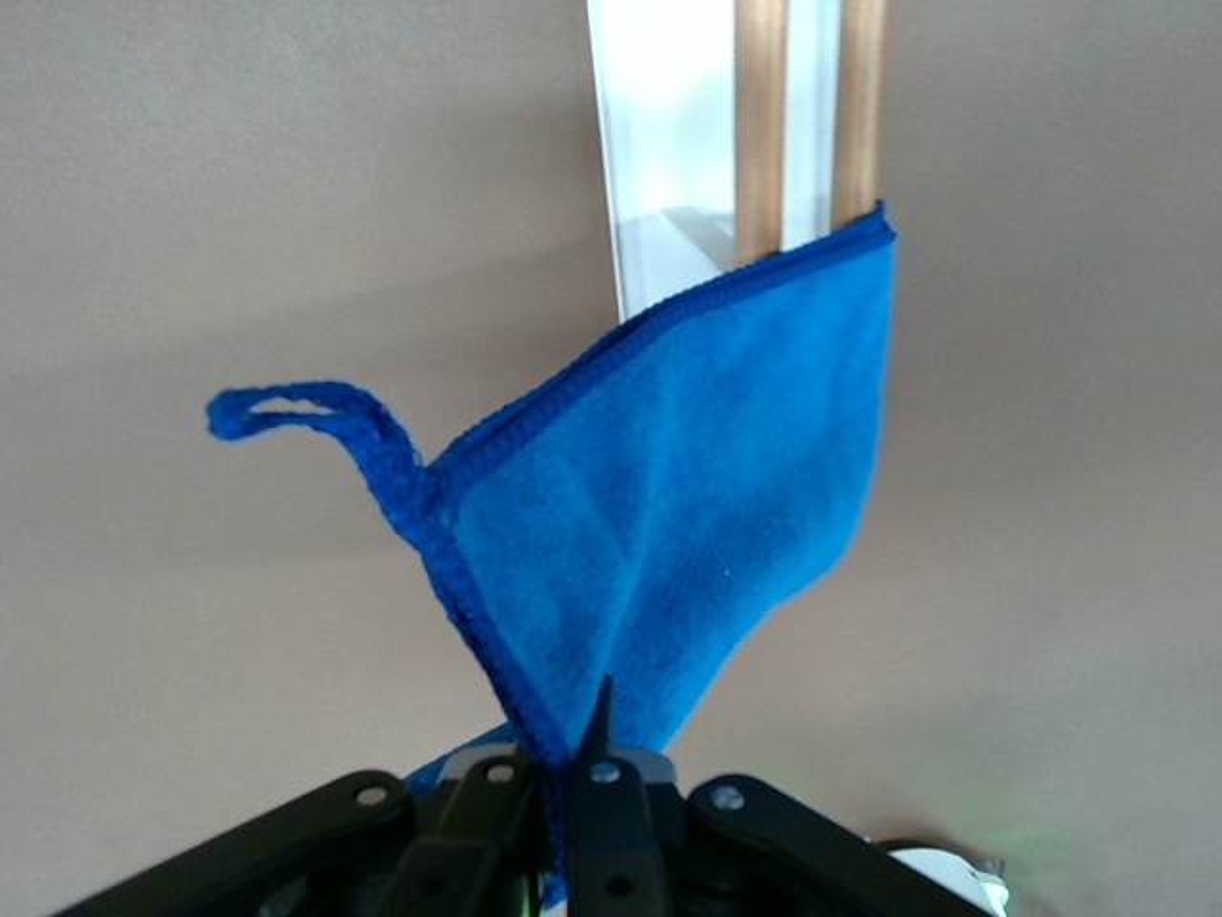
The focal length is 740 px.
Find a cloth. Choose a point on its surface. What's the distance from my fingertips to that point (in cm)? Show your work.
Where the fingertips would meet: pixel (570, 746), depth ≈ 16.4 cm
Cloth: pixel (608, 530), depth ≈ 17.4 cm
Forward = object depth - fingertip depth = 17.4 - 16.4 = 1.0 cm
Right of the fingertips ≈ 0.8 cm
Down from the fingertips ≈ -4.7 cm
Straight-line distance = √(forward² + right² + down²) = √(1.0² + 0.8² + (-4.7)²) = 4.9 cm
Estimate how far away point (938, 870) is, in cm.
57.6
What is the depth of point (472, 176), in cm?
33.1
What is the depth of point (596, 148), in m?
0.33
